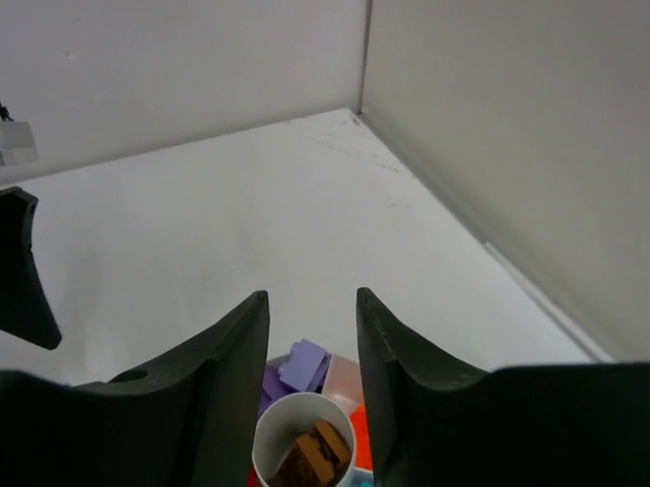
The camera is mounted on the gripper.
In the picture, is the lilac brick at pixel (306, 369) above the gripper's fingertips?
No.
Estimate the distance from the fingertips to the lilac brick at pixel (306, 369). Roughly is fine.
I estimate 130mm.
